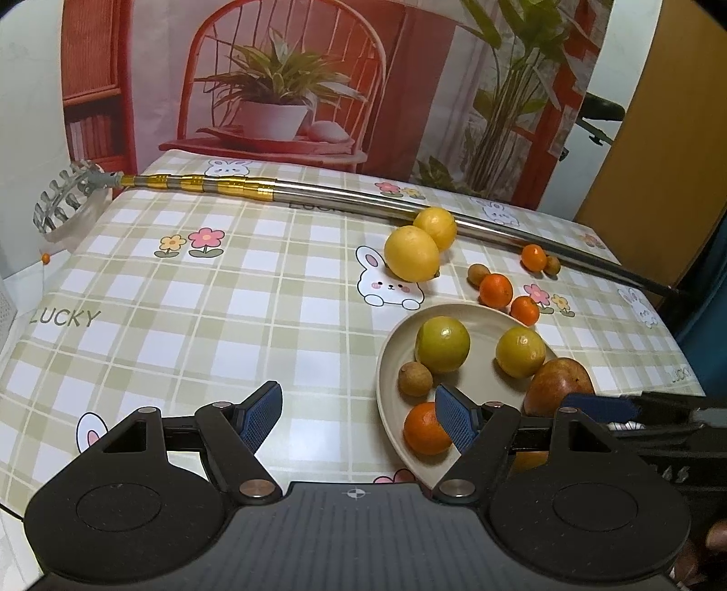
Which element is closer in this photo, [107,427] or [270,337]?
[107,427]

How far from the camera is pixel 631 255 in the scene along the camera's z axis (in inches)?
23.28

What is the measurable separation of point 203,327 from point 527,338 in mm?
284

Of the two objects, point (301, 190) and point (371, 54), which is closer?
point (301, 190)

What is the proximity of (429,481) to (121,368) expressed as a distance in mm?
252

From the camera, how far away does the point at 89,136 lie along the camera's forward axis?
0.520m

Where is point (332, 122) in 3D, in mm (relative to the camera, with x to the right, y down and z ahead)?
(-53, -396, 647)

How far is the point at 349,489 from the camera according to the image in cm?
6.1

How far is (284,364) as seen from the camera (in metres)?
0.265

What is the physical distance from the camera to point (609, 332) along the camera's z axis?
1.265 ft

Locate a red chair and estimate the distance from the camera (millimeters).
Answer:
[282,87], 570 millimeters

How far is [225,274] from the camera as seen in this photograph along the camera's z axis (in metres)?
0.320

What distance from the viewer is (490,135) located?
2.259ft

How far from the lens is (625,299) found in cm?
46.3

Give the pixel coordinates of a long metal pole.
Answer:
[364, 196]

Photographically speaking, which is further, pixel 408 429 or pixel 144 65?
pixel 144 65

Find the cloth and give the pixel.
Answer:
[462,294]

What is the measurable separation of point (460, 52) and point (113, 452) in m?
0.794

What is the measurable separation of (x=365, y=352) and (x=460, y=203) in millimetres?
378

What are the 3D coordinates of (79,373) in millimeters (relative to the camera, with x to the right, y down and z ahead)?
(-230, 54, 207)
